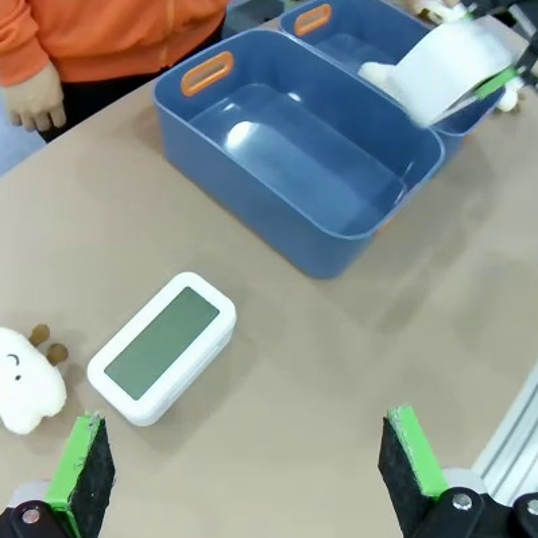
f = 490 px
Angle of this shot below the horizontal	61°
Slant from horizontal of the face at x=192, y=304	0°
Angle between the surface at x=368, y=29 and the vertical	7°
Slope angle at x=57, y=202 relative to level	0°
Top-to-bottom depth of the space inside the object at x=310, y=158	8.4 centimetres
